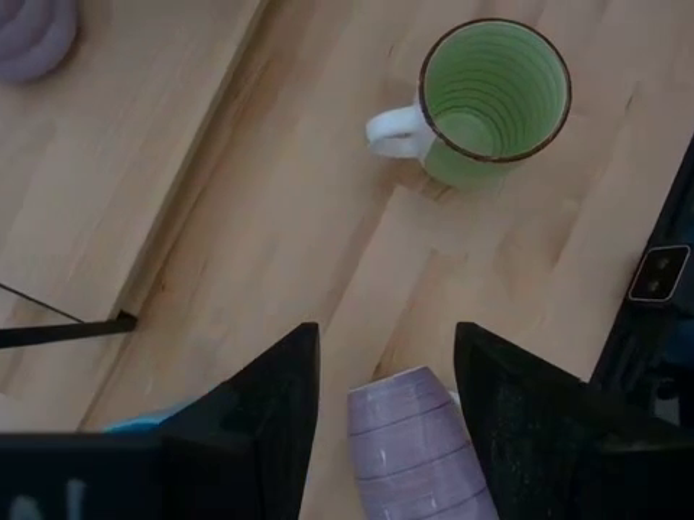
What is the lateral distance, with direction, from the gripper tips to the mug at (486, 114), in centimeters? Estimate: 9.1 cm right.
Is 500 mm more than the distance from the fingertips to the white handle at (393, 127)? yes
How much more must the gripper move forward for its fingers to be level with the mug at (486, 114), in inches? The mug at (486, 114): 10.7 in.
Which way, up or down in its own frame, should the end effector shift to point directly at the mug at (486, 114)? Move up.
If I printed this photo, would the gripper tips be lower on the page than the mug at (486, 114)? Yes.
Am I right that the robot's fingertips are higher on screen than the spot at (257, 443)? Yes.
